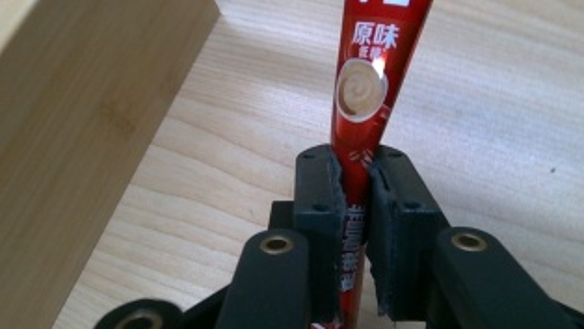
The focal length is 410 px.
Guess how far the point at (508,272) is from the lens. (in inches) 2.4 in, roughly.
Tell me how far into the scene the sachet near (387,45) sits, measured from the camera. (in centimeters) The depth is 7.9 cm.
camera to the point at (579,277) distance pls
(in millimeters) 130 mm, roughly.
